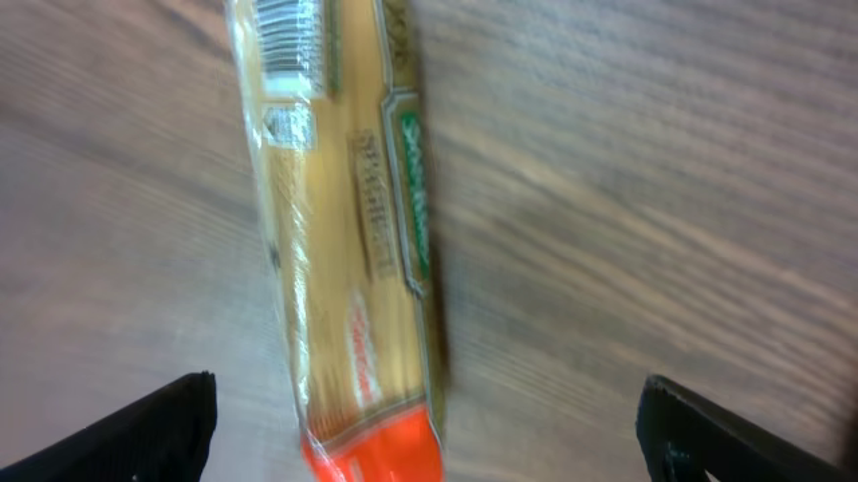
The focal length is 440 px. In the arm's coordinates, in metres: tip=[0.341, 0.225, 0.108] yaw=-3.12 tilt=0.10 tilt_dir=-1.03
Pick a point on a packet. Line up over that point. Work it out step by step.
Packet: at (342, 241)
Going straight down, the gripper lands at: (438, 231)
Offset right in the picture ≈ -0.030 m
Offset up in the picture ≈ 0.016 m (as if seen from straight overhead; perspective puts the point's pixel below the landing spot)
Picture right, in the arm's axes = (cos(yaw), sin(yaw)) = (cos(-3.12), sin(-3.12)) = (-1.000, -0.022)
Picture up, in the arm's axes = (-sin(yaw), cos(yaw)) = (0.022, -1.000)
Move = offset right × picture right + offset up × picture up = -0.030 × (-1.000, -0.022) + 0.016 × (0.022, -1.000) = (0.030, -0.015) m
Target = tip + move = (0.341, 0.225) + (0.030, -0.015) = (0.371, 0.210) m
Distance to move = √(0.030² + (-0.015)²) = 0.034 m
Lined up already (within 0.02 m)? 0.034 ≥ 0.02, so no
